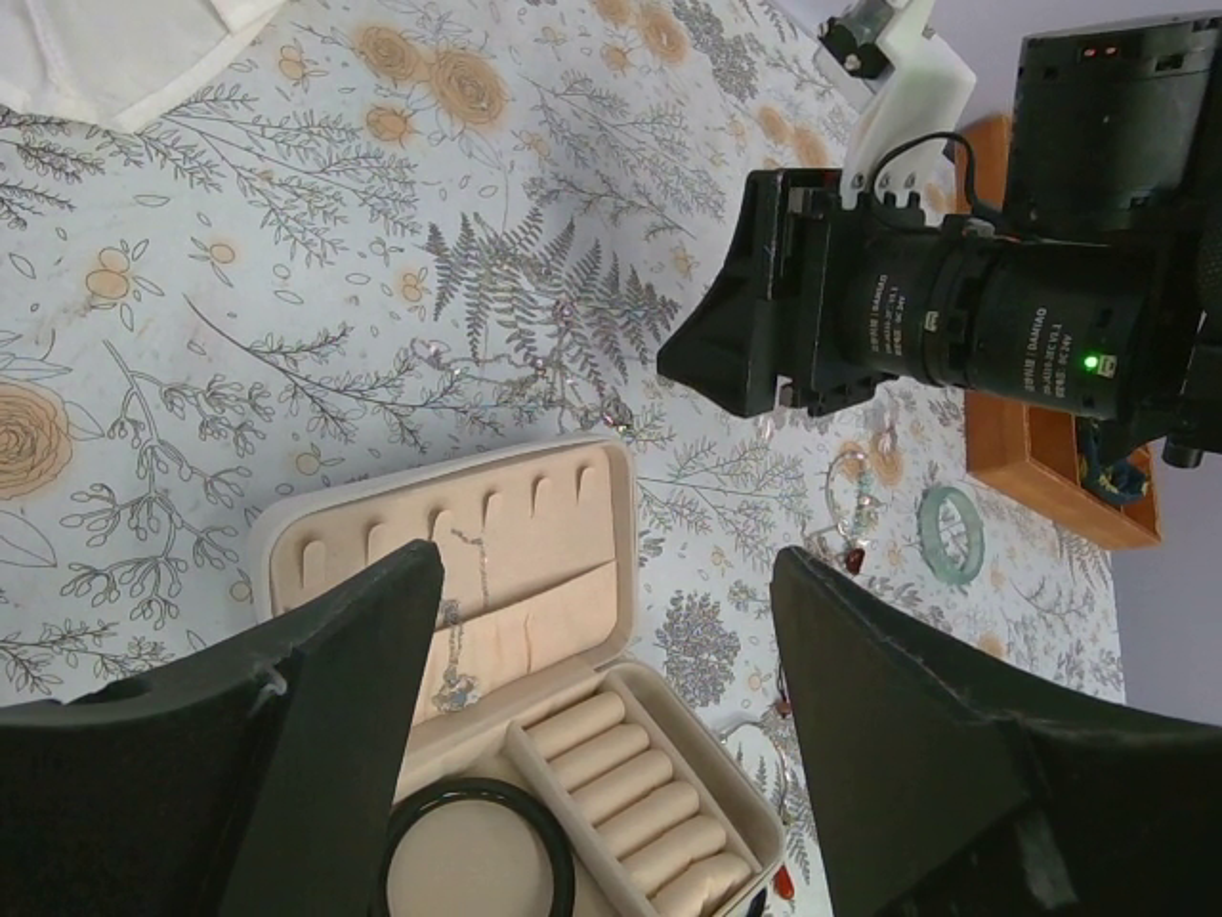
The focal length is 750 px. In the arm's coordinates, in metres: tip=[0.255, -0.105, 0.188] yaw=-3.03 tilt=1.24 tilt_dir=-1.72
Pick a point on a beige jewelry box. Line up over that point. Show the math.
Beige jewelry box: pixel (531, 524)
Where the gripper would land: (329, 618)
Gap right in the image ≈ 0.068 m
Gap up in the image ≈ 0.040 m
Image right, in the arm's axes = (cos(yaw), sin(yaw)) = (cos(-3.03), sin(-3.03)) = (-0.994, -0.111)
Image up, in the arm's axes = (-sin(yaw), cos(yaw)) = (0.111, -0.994)
Move = gap right × image right + gap up × image up = 0.068 × (-0.994, -0.111) + 0.040 × (0.111, -0.994) = (-0.063, -0.047) m
Target = tip + move = (0.255, -0.105) + (-0.063, -0.047) = (0.192, -0.152) m
Length of the move = √((-0.063)² + (-0.047)²) = 0.079 m
Lined up already (within 0.02 m)? 0.079 ≥ 0.02, so no
